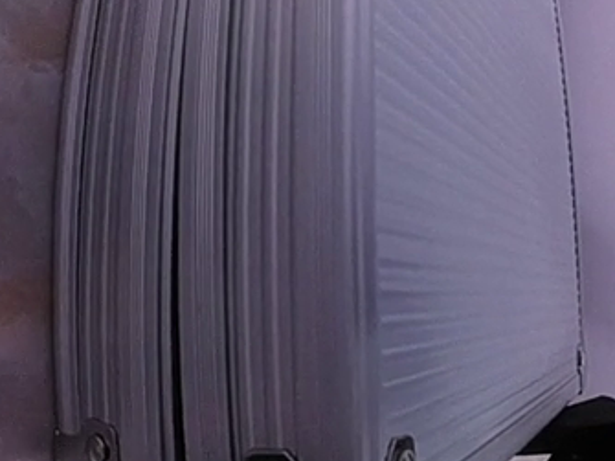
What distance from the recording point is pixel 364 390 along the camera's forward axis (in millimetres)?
89

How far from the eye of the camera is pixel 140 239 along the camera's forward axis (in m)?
0.11

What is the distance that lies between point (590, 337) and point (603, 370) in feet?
0.13

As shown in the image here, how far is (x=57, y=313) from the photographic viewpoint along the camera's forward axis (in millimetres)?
120

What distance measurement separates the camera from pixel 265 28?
0.10 meters

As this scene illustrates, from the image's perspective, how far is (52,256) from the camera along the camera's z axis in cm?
12.2

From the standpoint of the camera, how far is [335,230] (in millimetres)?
91

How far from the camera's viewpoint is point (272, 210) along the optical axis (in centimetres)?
9.5

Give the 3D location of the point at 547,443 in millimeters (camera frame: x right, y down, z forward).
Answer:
(86, 78, 216)

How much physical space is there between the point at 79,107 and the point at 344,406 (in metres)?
0.08

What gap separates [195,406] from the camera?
99 mm

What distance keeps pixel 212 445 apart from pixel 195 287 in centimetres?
2.5

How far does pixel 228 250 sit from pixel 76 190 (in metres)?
0.04

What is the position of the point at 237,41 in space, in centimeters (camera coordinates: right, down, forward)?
(-1.2, -3.0, 10.1)

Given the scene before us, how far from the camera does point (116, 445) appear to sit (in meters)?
0.11

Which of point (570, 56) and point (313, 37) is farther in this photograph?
point (570, 56)

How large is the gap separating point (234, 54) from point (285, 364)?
4.9cm

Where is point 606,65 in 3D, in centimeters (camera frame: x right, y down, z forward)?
(33.2, -18.8, 65.8)

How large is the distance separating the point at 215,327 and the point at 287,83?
0.04 metres
